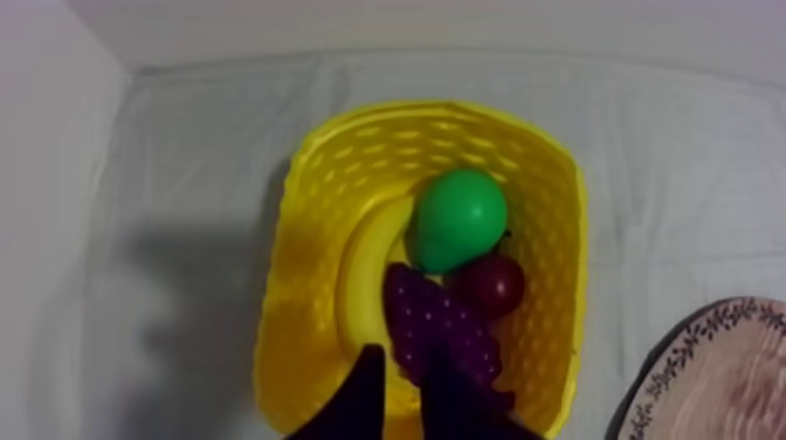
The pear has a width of 83 mm.
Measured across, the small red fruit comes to 47 mm.
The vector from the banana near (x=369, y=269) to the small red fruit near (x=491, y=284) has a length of 90 mm.
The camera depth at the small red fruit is 312 mm.
